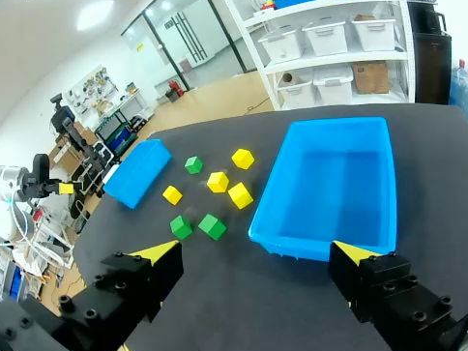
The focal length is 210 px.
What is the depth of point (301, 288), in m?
0.237
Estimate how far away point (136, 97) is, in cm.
453.4
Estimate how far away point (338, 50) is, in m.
1.124
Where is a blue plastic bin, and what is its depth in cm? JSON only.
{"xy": [141, 167], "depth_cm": 51.9}
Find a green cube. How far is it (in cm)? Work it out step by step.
Position in the image: (210, 225)
Endpoints: (203, 219), (221, 234)
Span in pixels = sqrt((221 - 203)**2 + (234 - 219)**2) = 23 px
Actual span ~ 4.0 cm
Distance from the camera = focal length * actual span / span in pixels = 210 * 4.0 / 23 = 36.5 cm
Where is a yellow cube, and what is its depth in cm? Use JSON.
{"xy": [240, 194], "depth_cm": 35.6}
